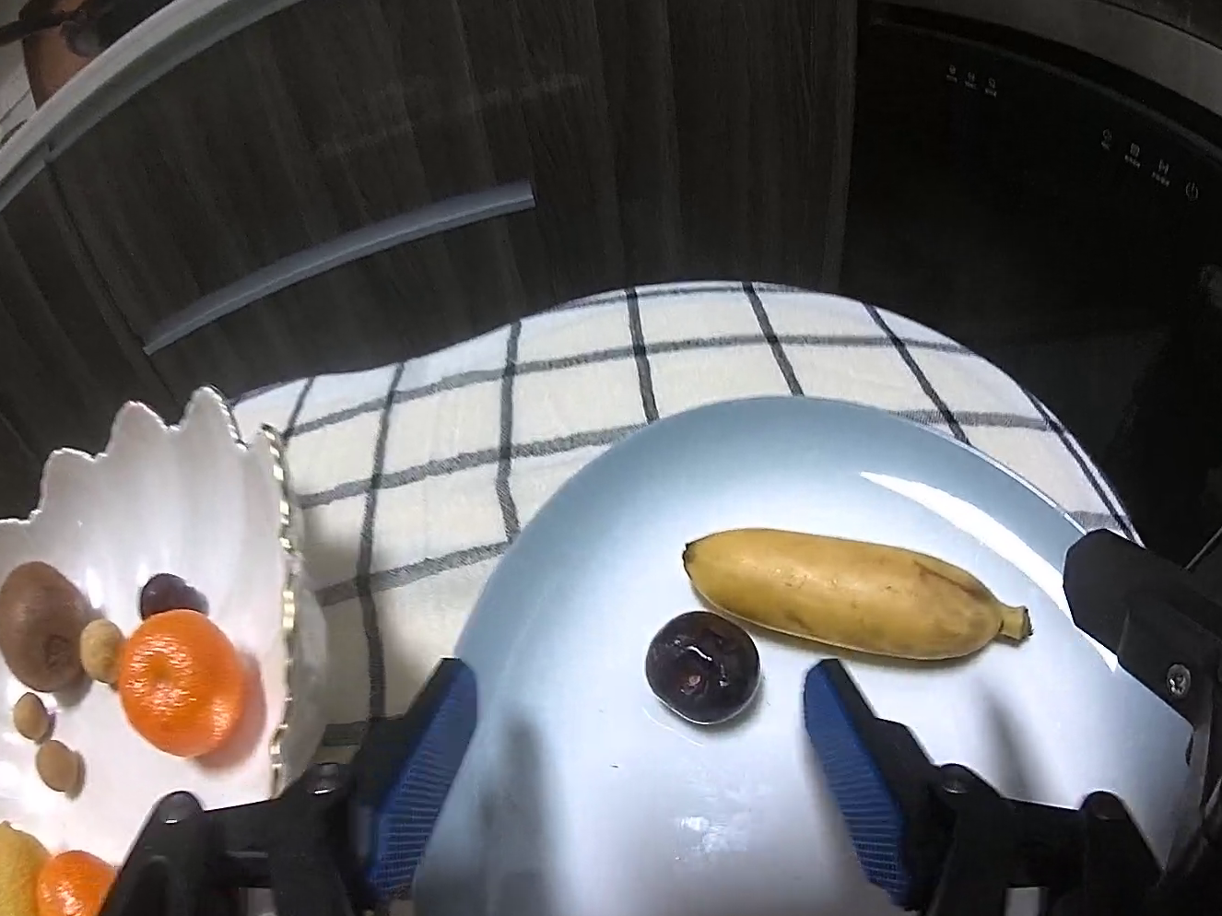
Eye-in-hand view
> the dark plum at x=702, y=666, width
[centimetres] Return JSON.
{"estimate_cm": 3.0}
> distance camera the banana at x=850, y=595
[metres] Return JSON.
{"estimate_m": 0.140}
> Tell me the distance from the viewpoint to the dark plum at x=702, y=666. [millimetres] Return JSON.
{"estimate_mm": 136}
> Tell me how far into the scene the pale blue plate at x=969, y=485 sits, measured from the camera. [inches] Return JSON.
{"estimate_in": 6.6}
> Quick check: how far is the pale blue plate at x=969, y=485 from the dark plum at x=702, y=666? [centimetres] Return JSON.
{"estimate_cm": 11.2}
